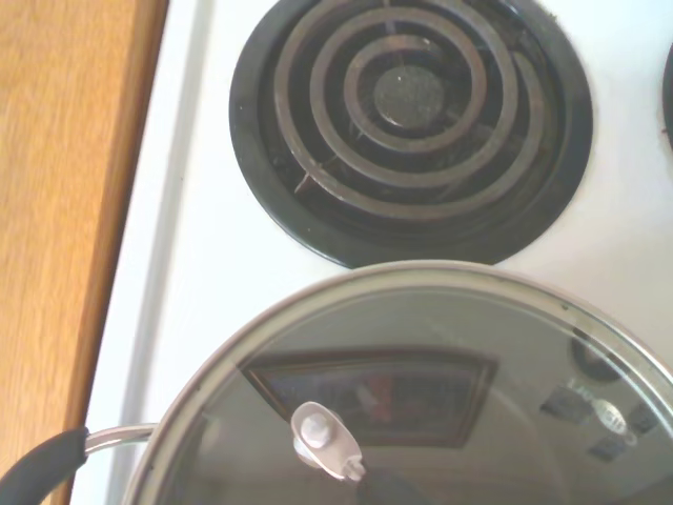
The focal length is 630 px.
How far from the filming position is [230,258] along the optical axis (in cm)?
29.2

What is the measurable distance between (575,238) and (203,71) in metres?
0.198

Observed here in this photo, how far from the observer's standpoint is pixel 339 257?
0.939 feet

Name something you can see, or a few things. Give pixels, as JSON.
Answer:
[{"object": "lid", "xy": [442, 401]}]

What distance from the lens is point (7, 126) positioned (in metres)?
0.302

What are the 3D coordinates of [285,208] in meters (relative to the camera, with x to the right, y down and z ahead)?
(-0.028, -0.022, 0.294)

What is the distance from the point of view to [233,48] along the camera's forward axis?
1.046ft

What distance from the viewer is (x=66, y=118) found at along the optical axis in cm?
30.3

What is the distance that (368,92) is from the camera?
30.5cm

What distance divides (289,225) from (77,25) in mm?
148

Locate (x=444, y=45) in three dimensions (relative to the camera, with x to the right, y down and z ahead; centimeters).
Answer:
(4.9, -10.4, 31.3)

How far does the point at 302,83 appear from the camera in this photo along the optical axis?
0.304 meters

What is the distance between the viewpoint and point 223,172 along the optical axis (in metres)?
0.302

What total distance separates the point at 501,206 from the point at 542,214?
0.020 metres

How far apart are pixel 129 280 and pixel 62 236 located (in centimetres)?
3.7
